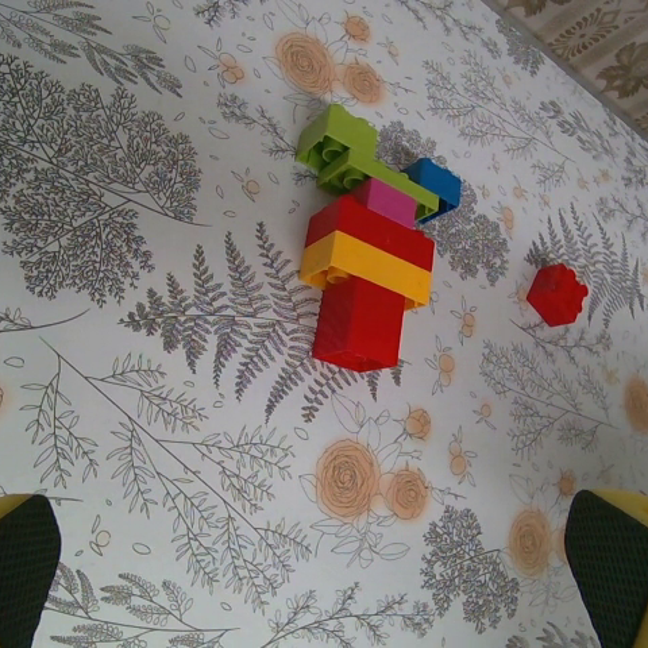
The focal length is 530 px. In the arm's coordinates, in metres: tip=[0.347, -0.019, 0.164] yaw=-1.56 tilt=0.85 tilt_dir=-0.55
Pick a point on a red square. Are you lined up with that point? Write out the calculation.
Red square: pixel (359, 323)
Going straight down, the gripper lands at: (125, 484)
Error right in the picture ≈ 0.100 m
Error up in the picture ≈ 0.073 m
Picture right, in the arm's axes = (cos(yaw), sin(yaw)) = (cos(-1.56), sin(-1.56)) = (0.011, -1.000)
Picture up, in the arm's axes = (-sin(yaw), cos(yaw)) = (1.000, 0.011)
Move = error right * picture right + error up * picture up = 0.100 * (0.011, -1.000) + 0.073 * (1.000, 0.011) = (0.074, -0.099) m
New position = tip + move = (0.347, -0.019) + (0.074, -0.099) = (0.421, -0.118) m
Distance to move = sqrt(0.074^2 + (-0.099)^2) = 0.124 m
Lined up (within 0.02 m)? 0.124 >= 0.02, so no
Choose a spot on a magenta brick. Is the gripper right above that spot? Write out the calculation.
Magenta brick: pixel (374, 195)
Going straight down, the gripper lands at: (125, 484)
Error right in the picture ≈ 0.111 m
Error up in the picture ≈ 0.142 m
Picture right, in the arm's axes = (cos(yaw), sin(yaw)) = (cos(-1.56), sin(-1.56)) = (0.011, -1.000)
Picture up, in the arm's axes = (-sin(yaw), cos(yaw)) = (1.000, 0.011)
Move = error right * picture right + error up * picture up = 0.111 * (0.011, -1.000) + 0.142 * (1.000, 0.011) = (0.143, -0.109) m
New position = tip + move = (0.347, -0.019) + (0.143, -0.109) = (0.490, -0.128) m
Distance to move = sqrt(0.143^2 + (-0.109)^2) = 0.180 m
Lined up (within 0.02 m)? 0.180 >= 0.02, so no
